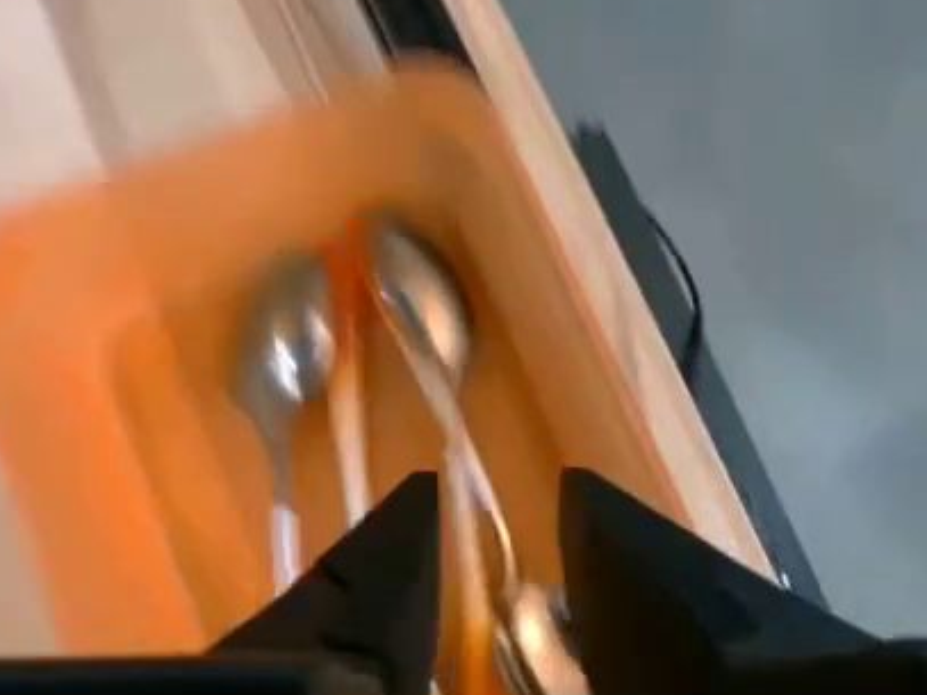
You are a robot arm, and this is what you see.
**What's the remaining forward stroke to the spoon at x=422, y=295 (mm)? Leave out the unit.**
107

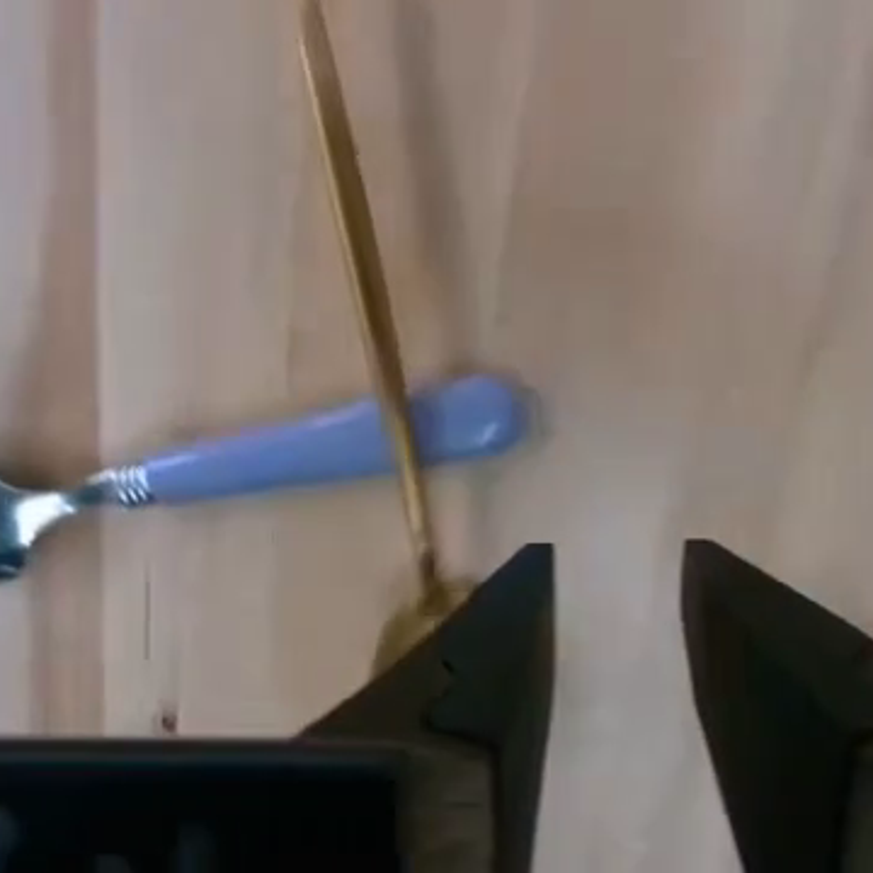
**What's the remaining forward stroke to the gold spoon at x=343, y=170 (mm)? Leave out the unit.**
68

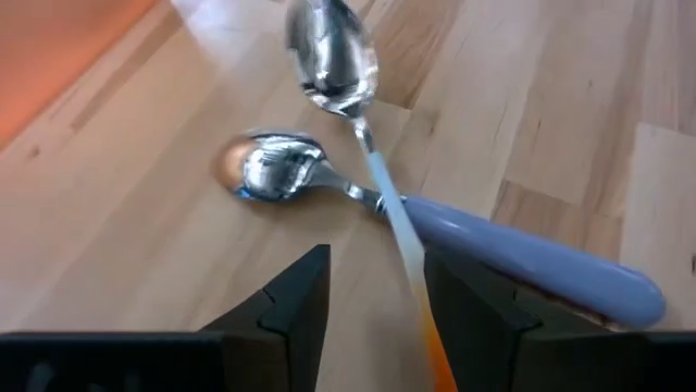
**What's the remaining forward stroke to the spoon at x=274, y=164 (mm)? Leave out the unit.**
36

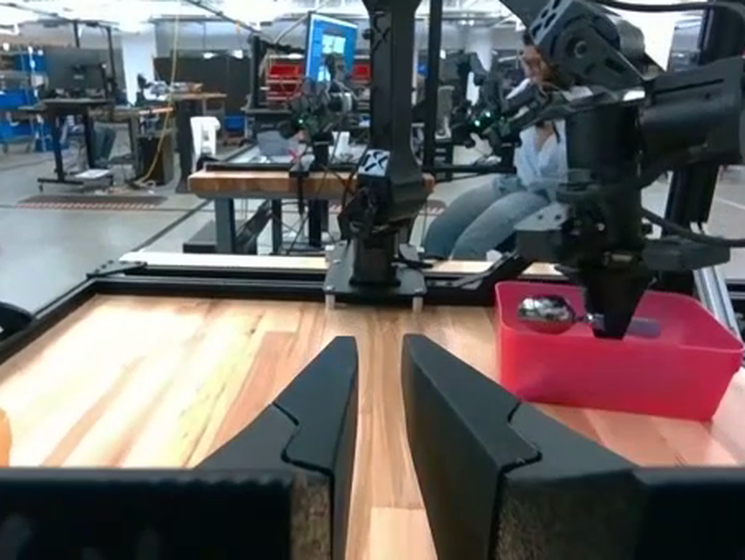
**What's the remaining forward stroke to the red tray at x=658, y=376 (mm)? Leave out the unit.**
274

